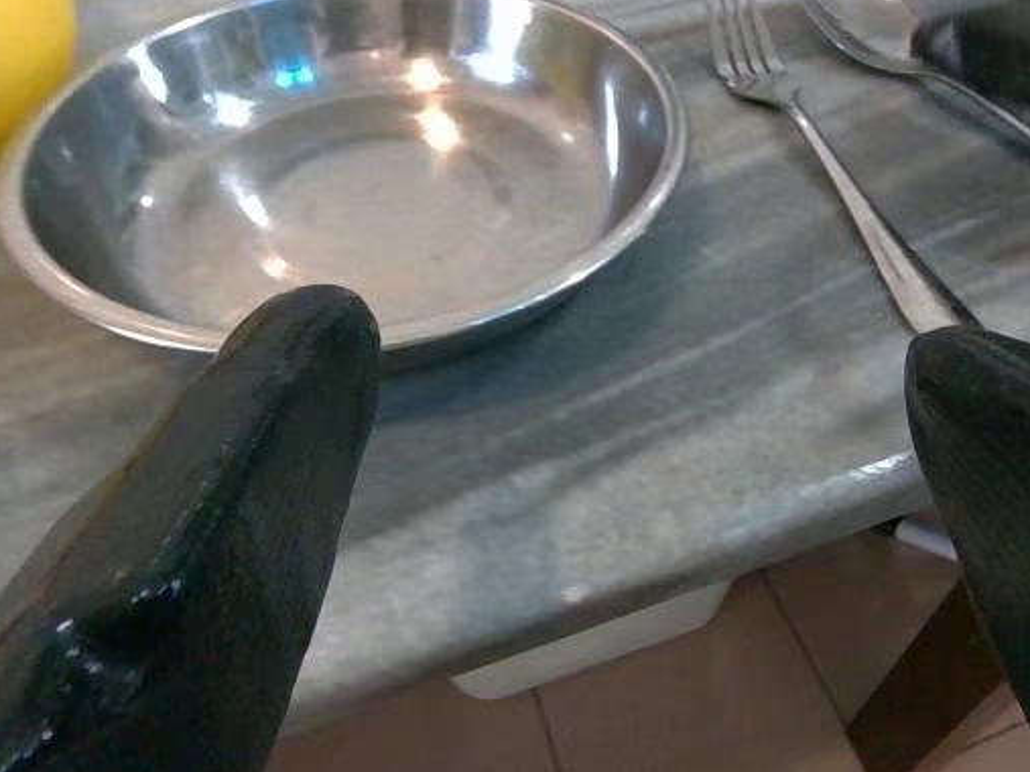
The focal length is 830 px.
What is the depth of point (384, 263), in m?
0.210
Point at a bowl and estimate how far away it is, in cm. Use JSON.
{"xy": [439, 149], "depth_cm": 24.0}
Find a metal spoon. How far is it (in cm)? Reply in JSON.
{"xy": [864, 17], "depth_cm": 29.5}
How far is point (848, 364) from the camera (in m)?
0.194
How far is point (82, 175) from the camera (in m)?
0.201
